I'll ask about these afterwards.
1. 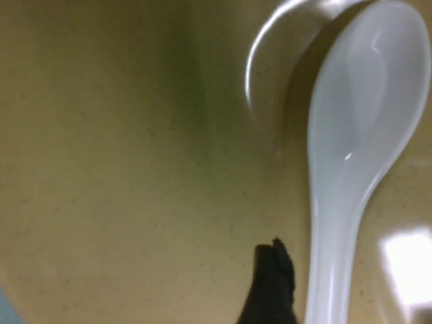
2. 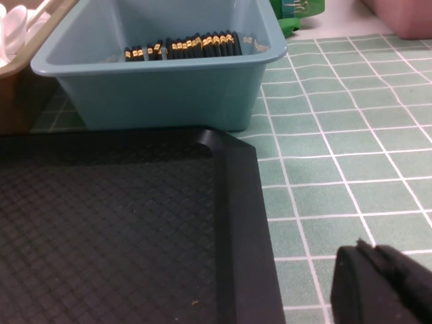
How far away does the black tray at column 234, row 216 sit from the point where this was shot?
293 mm
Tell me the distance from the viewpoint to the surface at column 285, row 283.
276 mm
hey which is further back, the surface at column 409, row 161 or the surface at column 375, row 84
the surface at column 375, row 84
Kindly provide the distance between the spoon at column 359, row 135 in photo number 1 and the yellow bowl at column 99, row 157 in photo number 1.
103 mm
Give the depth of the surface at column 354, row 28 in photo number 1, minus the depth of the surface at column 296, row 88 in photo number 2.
-340 mm
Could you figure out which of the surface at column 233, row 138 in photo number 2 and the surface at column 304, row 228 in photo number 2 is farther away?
the surface at column 233, row 138 in photo number 2
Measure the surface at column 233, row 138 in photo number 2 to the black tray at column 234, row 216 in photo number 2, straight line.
104 mm
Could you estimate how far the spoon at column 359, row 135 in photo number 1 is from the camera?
168 mm
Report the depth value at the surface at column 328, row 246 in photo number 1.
168 mm
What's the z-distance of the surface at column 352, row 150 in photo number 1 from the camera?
169 mm
